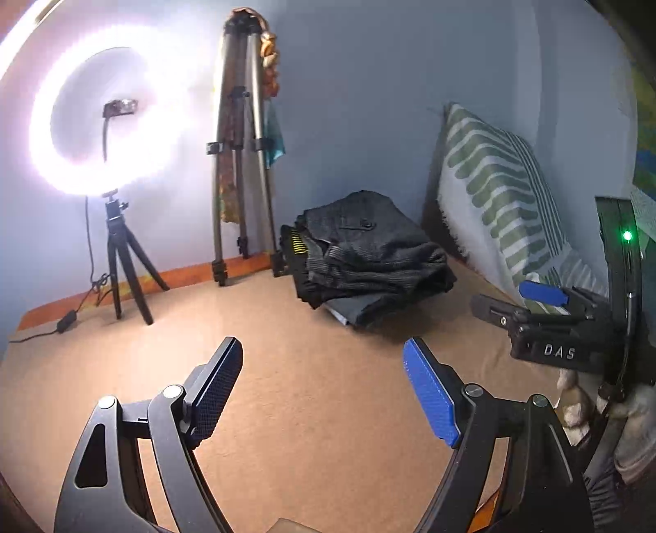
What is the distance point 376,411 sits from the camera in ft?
0.810

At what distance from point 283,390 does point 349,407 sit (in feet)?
0.253

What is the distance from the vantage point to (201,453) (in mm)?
181

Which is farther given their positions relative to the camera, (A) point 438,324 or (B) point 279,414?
(A) point 438,324

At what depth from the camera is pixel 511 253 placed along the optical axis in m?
0.481

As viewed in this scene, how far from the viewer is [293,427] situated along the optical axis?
0.225 metres

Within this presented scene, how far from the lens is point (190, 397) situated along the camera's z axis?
67mm

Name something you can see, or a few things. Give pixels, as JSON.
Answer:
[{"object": "light knitted glove", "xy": [574, 406]}]

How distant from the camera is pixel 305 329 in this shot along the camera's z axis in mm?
352

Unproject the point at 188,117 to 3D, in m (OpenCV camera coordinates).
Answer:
(-0.233, -0.270, 0.321)

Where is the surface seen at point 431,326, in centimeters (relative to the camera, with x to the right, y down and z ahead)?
(16.8, 8.2, 36.8)

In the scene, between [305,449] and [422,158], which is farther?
[422,158]

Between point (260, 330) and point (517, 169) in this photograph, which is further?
point (517, 169)

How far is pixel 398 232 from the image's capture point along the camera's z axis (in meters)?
0.404

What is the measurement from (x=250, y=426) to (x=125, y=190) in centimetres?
44.3

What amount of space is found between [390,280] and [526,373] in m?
0.273

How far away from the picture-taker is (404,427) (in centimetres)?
22.8

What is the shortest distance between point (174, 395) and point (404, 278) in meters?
0.311
